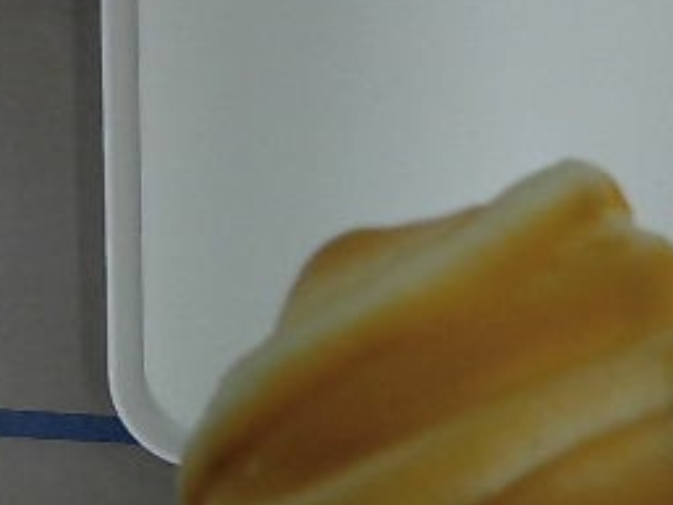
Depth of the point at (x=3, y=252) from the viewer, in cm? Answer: About 44.5 centimeters.
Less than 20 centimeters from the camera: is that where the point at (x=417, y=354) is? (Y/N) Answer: Y.
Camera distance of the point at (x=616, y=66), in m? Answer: It's roughly 0.431 meters from the lens.
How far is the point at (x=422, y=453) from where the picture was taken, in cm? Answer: Somewhere near 10.9 centimeters.
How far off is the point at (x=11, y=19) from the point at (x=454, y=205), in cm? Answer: I'd say 16.8 centimeters.
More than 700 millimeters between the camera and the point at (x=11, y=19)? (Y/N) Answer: N.
